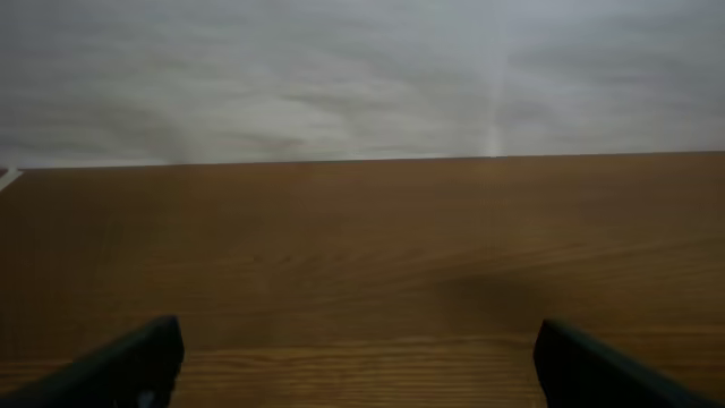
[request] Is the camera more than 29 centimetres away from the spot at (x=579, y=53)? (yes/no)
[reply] yes
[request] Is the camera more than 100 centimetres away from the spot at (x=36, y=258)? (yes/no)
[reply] no
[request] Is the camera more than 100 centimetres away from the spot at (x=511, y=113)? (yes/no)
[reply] no
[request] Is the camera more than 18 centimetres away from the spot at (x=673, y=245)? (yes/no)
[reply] yes
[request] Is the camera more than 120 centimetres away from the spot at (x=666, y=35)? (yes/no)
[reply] no
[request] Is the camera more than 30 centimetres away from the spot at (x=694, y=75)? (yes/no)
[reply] yes
